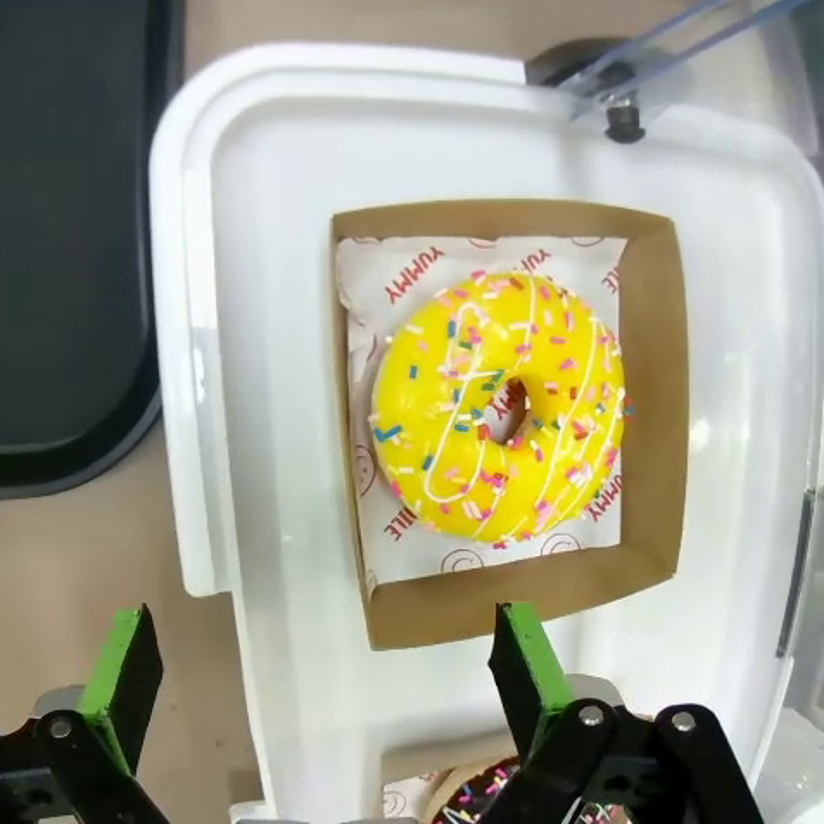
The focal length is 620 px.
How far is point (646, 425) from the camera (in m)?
0.233
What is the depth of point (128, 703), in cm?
10.6
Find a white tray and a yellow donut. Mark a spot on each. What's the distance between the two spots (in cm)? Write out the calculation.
White tray: at (285, 137), depth ≈ 19.3 cm
Yellow donut: at (496, 330), depth ≈ 18.8 cm
Offset across the image ≈ 9.5 cm
Depth offset = 19.3 − 18.8 = 0.5 cm
Distance = √(offset across the image² + depth offset²) = √(9.5² + 0.5²) = 9.5 cm
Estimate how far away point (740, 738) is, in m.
0.294
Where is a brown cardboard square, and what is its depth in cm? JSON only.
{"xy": [446, 607], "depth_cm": 21.9}
